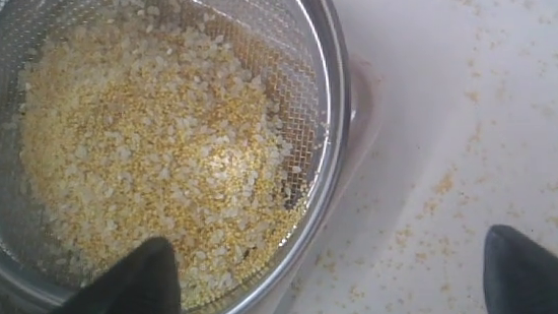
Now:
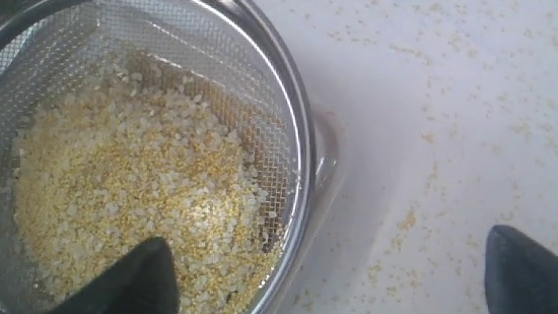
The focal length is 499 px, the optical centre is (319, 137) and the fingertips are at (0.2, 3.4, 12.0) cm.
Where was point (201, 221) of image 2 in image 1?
[219, 171]
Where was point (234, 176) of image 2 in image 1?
[257, 126]
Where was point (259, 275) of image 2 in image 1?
[279, 233]
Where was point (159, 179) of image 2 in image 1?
[176, 124]
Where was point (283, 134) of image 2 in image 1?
[312, 83]
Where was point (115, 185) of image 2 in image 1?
[127, 128]
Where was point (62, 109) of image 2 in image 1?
[72, 42]
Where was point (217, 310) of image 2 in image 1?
[234, 266]
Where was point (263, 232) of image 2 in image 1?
[285, 187]
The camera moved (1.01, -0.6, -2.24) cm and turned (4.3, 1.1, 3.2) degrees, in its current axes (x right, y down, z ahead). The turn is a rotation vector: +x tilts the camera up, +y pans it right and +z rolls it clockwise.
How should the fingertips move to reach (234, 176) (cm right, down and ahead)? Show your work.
Same point in image 1: (257, 126)
Lens distortion: small
Corrected for the turn = (257, 126) rotated by (-4.3, -1.1, -3.2) degrees = (248, 167)
Parallax in x = 248 − 234 = 14 px
Pixels from centre = 248 − 319 = -71 px
Depth = (focal length × move right − pixels from centre × move ahead) / parallax = (499 × 1.01 − (-71) × (-2.24)) / 14 = (503.99 − 159.04) / 14 = 344.95 / 14 = 24.6 cm
Right of the camera = (x − centre x) × depth / focal length = (234 − 319) × 24.6 / 499 = -4.2 cm
Down from the camera = (y − centre y) × depth / focal length = (176 − 137) × 24.6 / 499 = 1.9 cm
From the fingertips = (right, down, depth) − fingertips = (-4.2, 1.9, 24.6) − (0.2, 3.4, 12.0) = (-4.4, -1.5, 12.6) cm
Between the fingers? no
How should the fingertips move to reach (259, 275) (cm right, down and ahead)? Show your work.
Same point in image 1: (279, 233)
Lens distortion: small
Corrected for the turn = (279, 233) rotated by (-4.3, -1.1, -3.2) degrees = (275, 275)
Parallax in x = 275 − 259 = 16 px
Pixels from centre = 275 − 319 = -44 px
Depth = (focal length × move right − pixels from centre × move ahead) / parallax = (499 × 1.01 − (-44) × (-2.24)) / 16 = (503.99 − 98.56) / 16 = 405.43 / 16 = 25.3 cm
Right of the camera = (x − centre x) × depth / focal length = (259 − 319) × 25.3 / 499 = -3.0 cm
Down from the camera = (y − centre y) × depth / focal length = (275 − 137) × 25.3 / 499 = 7.0 cm
From the fingertips = (right, down, depth) − fingertips = (-3.0, 7.0, 25.3) − (0.2, 3.4, 12.0) = (-3.2, 3.6, 13.3) cm
Between the fingers? no
